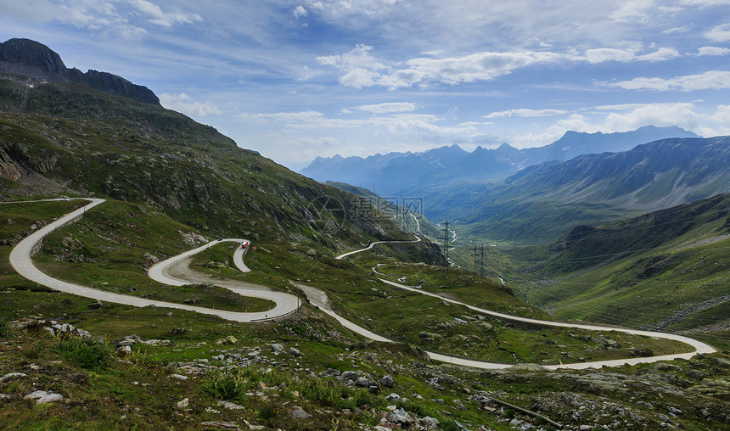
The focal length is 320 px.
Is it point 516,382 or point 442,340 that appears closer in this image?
point 516,382

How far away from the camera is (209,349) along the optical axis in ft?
101

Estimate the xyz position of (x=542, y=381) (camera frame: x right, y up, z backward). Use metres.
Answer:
(21.85, -20.39, -39.00)

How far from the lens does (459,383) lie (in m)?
36.9

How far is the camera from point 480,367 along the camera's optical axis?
57688mm

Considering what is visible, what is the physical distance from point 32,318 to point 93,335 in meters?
12.1

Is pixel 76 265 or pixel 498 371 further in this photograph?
pixel 76 265

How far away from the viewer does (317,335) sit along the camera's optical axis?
156 ft

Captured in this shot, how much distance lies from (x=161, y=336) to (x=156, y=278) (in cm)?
3649

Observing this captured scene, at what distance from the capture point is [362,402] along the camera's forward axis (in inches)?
832

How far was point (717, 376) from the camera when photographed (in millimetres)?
47000

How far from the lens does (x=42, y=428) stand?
36.0 ft

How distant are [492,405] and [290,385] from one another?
21.3 meters

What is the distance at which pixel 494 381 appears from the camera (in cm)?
4278

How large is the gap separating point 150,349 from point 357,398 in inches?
722

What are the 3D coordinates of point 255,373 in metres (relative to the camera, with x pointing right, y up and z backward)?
(-7.55, -10.96, -21.97)

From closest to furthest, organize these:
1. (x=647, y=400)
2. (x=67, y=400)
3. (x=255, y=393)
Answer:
(x=67, y=400)
(x=255, y=393)
(x=647, y=400)

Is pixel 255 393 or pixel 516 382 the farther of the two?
pixel 516 382

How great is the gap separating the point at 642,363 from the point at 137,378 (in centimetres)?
8162

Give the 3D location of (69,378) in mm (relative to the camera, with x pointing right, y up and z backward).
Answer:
(-13811, -7628, -14820)

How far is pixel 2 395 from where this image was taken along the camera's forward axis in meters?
12.2

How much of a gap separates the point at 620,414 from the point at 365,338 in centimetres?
4145

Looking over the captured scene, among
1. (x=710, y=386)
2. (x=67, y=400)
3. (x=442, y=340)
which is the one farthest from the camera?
(x=442, y=340)
